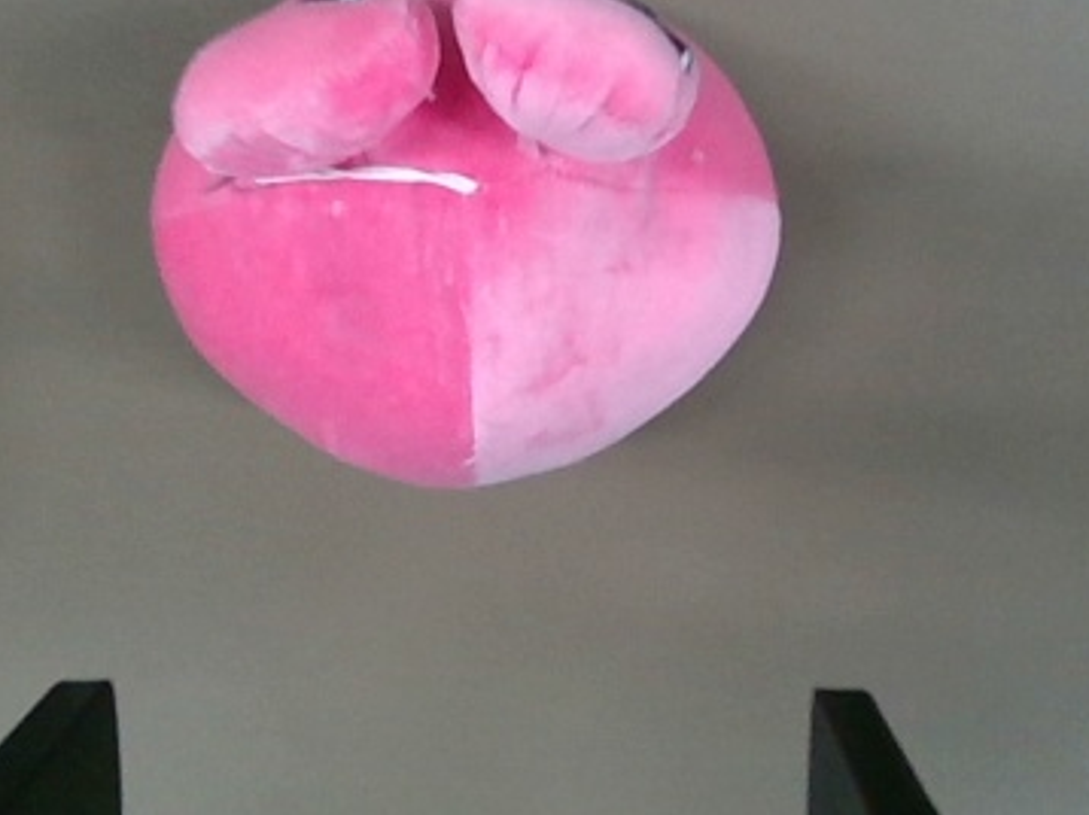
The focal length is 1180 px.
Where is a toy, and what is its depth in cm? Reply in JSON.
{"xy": [469, 202], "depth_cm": 28.3}
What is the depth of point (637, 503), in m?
0.471
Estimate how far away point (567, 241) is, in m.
0.294
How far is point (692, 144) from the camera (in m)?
0.312
